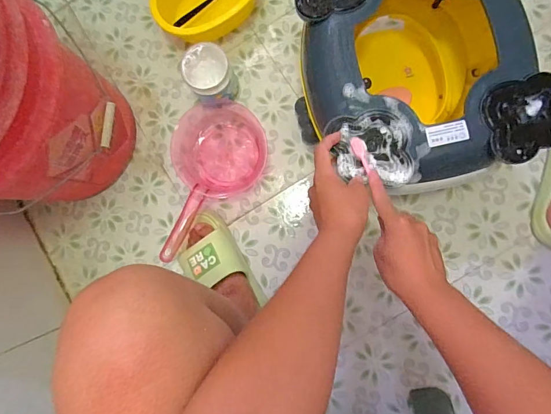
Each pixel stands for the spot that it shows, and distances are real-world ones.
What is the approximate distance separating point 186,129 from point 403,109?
419mm

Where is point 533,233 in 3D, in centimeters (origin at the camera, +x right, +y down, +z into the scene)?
(45.6, 4.5, 69.3)

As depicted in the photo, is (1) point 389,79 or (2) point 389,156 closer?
(2) point 389,156

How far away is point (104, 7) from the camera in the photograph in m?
0.768

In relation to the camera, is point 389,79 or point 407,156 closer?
point 407,156

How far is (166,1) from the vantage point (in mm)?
681

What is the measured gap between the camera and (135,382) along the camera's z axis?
0.239 m

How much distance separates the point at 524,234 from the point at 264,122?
0.512 metres

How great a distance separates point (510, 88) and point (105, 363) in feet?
1.753

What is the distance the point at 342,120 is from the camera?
0.494 m

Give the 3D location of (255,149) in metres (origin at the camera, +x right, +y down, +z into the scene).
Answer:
(-0.040, -0.114, 0.721)

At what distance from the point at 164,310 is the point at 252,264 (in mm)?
461

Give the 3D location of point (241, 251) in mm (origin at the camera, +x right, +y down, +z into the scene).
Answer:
(-66, 83, 720)

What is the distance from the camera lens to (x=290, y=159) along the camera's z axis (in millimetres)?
725

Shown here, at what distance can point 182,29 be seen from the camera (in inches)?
27.86

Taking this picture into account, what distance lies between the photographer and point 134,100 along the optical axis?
0.753 meters

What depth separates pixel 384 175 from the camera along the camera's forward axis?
1.580 ft

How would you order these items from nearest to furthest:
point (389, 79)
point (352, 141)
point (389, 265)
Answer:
point (389, 265)
point (352, 141)
point (389, 79)

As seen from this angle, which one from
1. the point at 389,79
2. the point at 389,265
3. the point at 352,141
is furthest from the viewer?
the point at 389,79

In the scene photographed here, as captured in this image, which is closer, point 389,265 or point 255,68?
point 389,265

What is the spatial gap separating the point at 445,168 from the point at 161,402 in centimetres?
42.9

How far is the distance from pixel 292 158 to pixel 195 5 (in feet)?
1.189

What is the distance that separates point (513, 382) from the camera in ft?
0.976
